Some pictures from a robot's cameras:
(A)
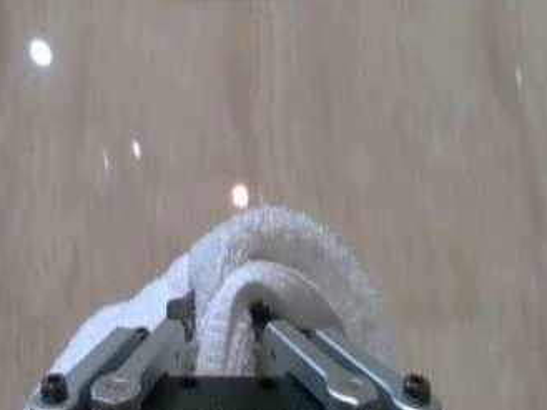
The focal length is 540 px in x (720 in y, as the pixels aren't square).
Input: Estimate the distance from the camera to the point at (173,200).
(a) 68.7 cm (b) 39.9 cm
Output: b
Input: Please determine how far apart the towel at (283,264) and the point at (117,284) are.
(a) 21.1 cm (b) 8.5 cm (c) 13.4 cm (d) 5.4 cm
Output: a
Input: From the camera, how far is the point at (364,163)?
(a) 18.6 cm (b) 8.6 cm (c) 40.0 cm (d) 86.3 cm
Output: c
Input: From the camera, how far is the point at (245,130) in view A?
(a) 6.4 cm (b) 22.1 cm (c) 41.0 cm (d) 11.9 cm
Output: c
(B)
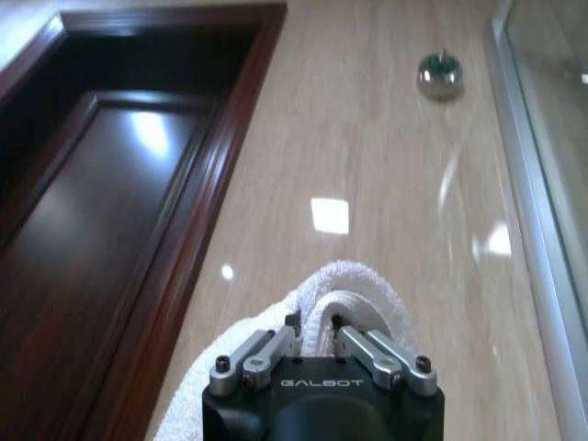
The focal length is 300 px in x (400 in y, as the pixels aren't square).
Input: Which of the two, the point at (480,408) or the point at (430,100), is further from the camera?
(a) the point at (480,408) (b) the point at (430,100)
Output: b
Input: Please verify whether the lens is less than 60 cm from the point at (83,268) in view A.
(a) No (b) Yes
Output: b
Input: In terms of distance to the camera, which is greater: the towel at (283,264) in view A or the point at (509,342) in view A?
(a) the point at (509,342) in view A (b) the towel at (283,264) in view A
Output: a
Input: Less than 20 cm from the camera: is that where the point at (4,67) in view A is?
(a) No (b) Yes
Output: a
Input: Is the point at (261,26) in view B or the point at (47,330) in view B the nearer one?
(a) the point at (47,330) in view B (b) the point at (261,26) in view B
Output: a
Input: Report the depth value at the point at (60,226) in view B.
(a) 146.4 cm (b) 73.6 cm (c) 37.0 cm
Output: b
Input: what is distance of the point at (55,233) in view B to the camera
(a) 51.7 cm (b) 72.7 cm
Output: b
